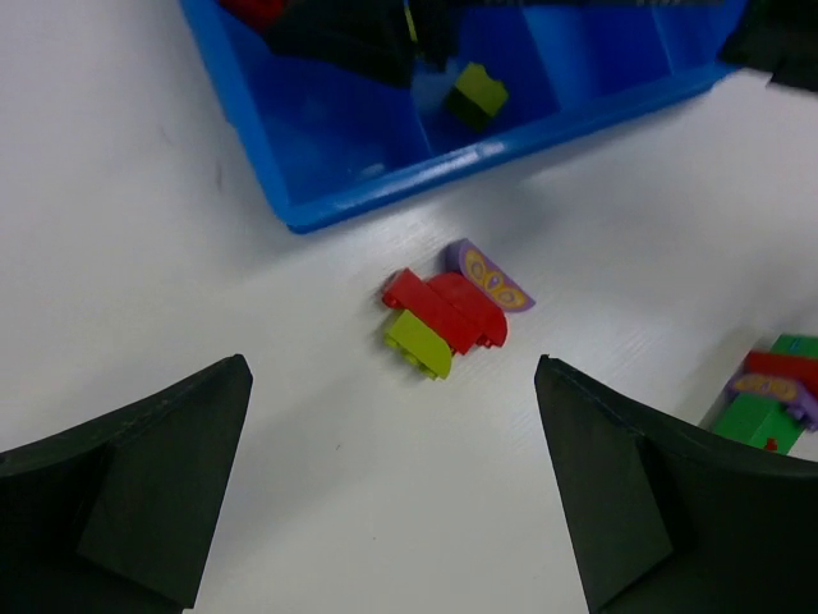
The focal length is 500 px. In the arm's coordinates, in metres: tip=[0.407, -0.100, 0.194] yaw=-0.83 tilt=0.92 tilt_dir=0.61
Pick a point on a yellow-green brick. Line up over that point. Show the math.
Yellow-green brick: pixel (476, 94)
Spot straight below the gripper: (355, 346)
Offset right in the image ≈ 0.072 m
Offset up in the image ≈ 0.156 m
Image right, in the arm's axes = (cos(yaw), sin(yaw)) = (cos(-0.83), sin(-0.83)) = (0.675, -0.738)
Image up, in the arm's axes = (-sin(yaw), cos(yaw)) = (0.738, 0.675)
Move = offset right × image right + offset up × image up = 0.072 × (0.675, -0.738) + 0.156 × (0.738, 0.675) = (0.164, 0.052) m
Goal = tip + move = (0.407, -0.100) + (0.164, 0.052) = (0.571, -0.048) m
Distance to move = √(0.164² + 0.052²) = 0.172 m
Lined up to begin with (within 0.02 m)? 0.172 ≥ 0.02, so no
